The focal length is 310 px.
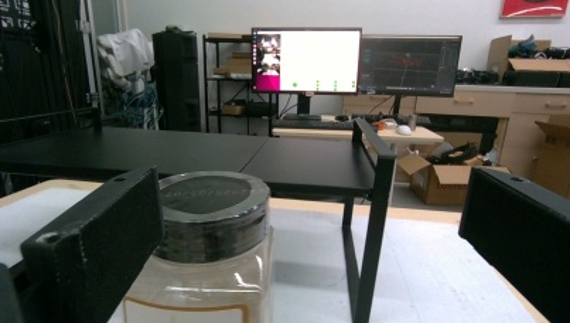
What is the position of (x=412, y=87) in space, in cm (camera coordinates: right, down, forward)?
(70.8, -41.4, 170.8)

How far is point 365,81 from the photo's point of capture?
1748mm

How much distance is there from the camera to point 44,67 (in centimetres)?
120.7

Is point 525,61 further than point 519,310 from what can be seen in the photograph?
Yes

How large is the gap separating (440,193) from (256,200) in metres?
2.22

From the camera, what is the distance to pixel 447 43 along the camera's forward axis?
1.62 m

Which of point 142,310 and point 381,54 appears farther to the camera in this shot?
point 381,54

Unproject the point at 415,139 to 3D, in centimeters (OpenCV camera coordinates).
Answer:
(59.2, -10.0, 140.1)

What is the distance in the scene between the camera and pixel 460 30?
111.57 inches

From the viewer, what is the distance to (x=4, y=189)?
157.8cm

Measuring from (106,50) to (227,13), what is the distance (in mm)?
1259

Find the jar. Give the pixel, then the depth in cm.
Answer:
[214, 258], 13.2 cm

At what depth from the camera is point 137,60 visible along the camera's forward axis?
104.07 inches

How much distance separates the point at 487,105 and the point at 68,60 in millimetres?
2699

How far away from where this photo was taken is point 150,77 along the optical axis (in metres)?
2.50

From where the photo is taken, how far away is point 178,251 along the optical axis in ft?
0.43

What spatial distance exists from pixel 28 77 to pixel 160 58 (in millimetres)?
1273

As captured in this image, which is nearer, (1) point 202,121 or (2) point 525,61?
(2) point 525,61
